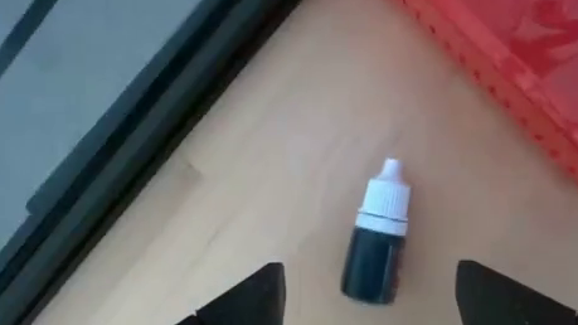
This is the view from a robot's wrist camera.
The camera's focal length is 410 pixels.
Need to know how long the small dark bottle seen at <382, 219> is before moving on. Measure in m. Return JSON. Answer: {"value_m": 0.049}
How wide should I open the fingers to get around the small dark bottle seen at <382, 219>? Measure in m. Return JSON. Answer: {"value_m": 0.017}
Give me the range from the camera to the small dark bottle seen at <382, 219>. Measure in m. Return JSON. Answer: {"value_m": 0.136}
